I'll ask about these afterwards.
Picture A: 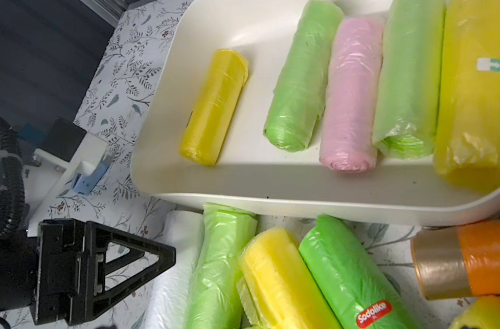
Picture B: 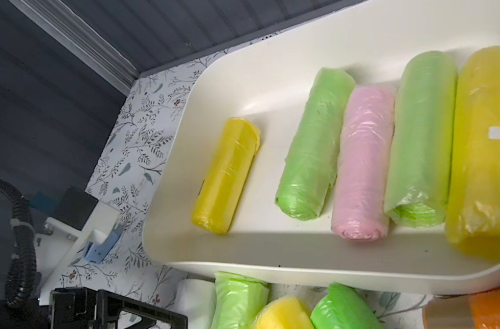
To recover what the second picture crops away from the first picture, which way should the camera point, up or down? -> Down.
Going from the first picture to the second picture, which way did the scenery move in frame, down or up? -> Down.
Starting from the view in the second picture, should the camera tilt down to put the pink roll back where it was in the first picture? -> Yes.
